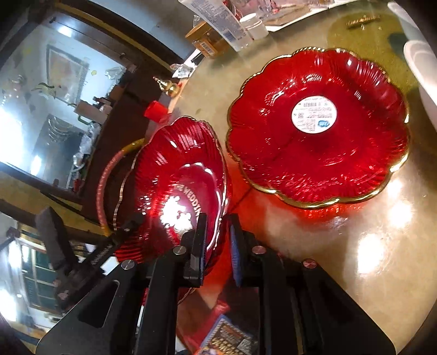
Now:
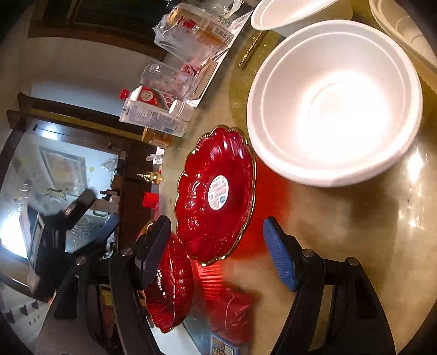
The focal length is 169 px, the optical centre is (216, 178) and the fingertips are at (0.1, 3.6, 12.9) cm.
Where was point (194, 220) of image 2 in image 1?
[263, 133]
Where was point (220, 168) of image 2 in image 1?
[322, 89]
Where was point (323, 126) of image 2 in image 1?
out of view
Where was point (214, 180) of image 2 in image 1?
[309, 98]
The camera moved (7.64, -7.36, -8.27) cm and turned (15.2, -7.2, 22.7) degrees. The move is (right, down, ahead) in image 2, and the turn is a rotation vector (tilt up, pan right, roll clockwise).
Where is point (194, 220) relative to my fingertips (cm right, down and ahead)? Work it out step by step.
Match in image 1: (263, 133)
Lens distortion: small
Corrected for the turn = (263, 133) rotated by (-15.2, 7.2, -22.7) degrees = (271, 159)
Parallax in x = 271 - 194 = 77 px
Pixels from centre = 271 - 216 = 55 px
Depth = (focal length × move right - pixels from centre × move ahead) / parallax = (169 × 7.64 - 55 × (-8.27)) / 77 = (1291.16 - (-454.85)) / 77 = 1746.01 / 77 = 22.7 cm
Right of the camera ≈ -3.1 cm
Down from the camera ≈ 5.7 cm
Offset = (right, down, depth) - fingertips = (-3.1, 5.7, 22.7) - (0.1, 3.6, 12.9) = (-3.2, 2.1, 9.8) cm
Between the fingers? no
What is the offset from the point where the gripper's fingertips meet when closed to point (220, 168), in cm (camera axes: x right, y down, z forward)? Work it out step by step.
Match in image 1: (322, 89)
Lens distortion: too large to triangulate
Estimated depth ≈ 21.2 cm
Right of the camera = (x - centre x) × depth / focal length = (220 - 216) × 21.2 / 169 = 0.5 cm
Down from the camera = (y - centre y) × depth / focal length = (168 - 178) × 21.2 / 169 = -1.3 cm
Offset = (right, down, depth) - fingertips = (0.5, -1.3, 21.2) - (0.1, 3.6, 12.9) = (0.4, -4.9, 8.3) cm
Between the fingers? no
